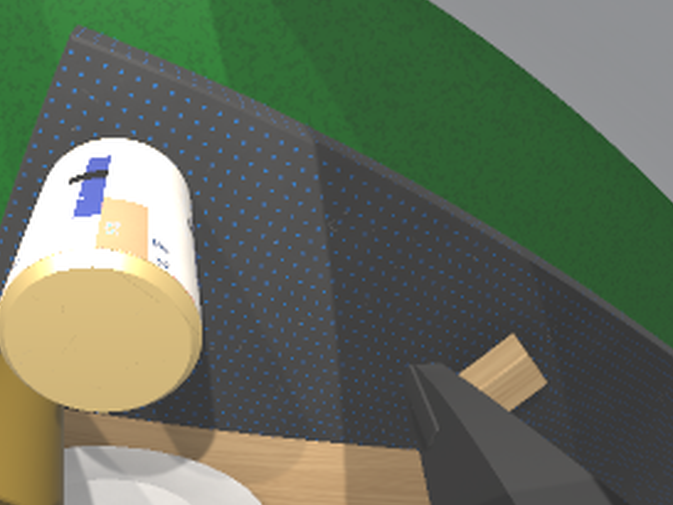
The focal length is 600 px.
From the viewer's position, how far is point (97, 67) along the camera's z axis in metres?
0.25

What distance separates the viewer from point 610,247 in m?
1.55

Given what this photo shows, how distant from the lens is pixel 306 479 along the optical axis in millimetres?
429

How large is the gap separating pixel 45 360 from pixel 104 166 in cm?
8.6

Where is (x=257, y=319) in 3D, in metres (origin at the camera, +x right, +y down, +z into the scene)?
(-0.045, 0.038, 0.340)

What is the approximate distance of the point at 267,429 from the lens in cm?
39.1

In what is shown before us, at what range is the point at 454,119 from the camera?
124.5 cm

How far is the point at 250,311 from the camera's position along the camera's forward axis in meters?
0.34

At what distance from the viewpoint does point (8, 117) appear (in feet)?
3.27

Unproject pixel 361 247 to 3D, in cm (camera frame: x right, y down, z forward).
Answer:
(1.4, -0.3, 33.2)

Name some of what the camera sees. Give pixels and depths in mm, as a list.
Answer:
- can (104, 282): 180 mm
- block (506, 373): 382 mm
- cup (1, 464): 234 mm

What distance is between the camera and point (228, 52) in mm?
1058
